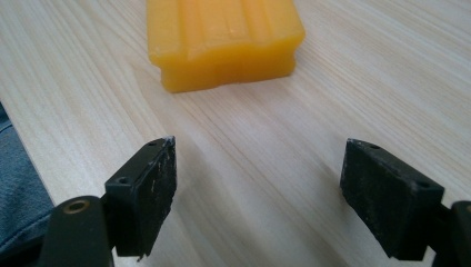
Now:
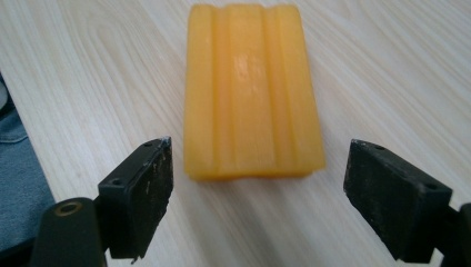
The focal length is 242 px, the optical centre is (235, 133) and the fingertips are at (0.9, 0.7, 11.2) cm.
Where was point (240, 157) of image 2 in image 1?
[210, 37]
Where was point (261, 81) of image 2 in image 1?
out of view
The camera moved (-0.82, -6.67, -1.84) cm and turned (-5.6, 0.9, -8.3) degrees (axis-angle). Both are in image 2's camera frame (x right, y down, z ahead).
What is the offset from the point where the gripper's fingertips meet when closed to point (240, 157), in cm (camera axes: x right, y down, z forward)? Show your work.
Same point in image 1: (210, 37)
Lens distortion: small
Corrected for the turn = (210, 37) rotated by (5.6, -0.9, 8.3) degrees = (221, 5)
Parallax in y = 5 − 157 = -152 px
Pixels from centre = 5 − 133 = -128 px
Depth = (focal length × move down − pixels from centre × move ahead) / parallax = (242 × (-6.67) − (-128) × (-1.84)) / (-152) = (-1614.14 − 235.52) / (-152) = -1849.66 / (-152) = 12.2 cm
Right of the camera = (x − centre x) × depth / focal length = (240 − 235) × 12.2 / 242 = 0.3 cm
Down from the camera = (y − centre y) × depth / focal length = (157 − 133) × 12.2 / 242 = 1.2 cm
From the fingertips = (right, down, depth) − fingertips = (0.3, 1.2, 12.2) − (0.9, 0.7, 11.2) = (-0.6, 0.5, 1.0) cm
Between the fingers? maybe
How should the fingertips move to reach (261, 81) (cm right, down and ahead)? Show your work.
Same point in image 1: out of view, so can't triangulate
Depth by eye ≈ 13.6 cm
Right of the camera = (x − centre x) × depth / focal length = (261 − 235) × 13.6 / 242 = 1.5 cm
Down from the camera = (y − centre y) × depth / focal length = (81 − 133) × 13.6 / 242 = -2.9 cm
From the fingertips = (right, down, depth) − fingertips = (1.5, -2.9, 13.6) − (0.9, 0.7, 11.2) = (0.6, -3.6, 2.4) cm
Between the fingers? no
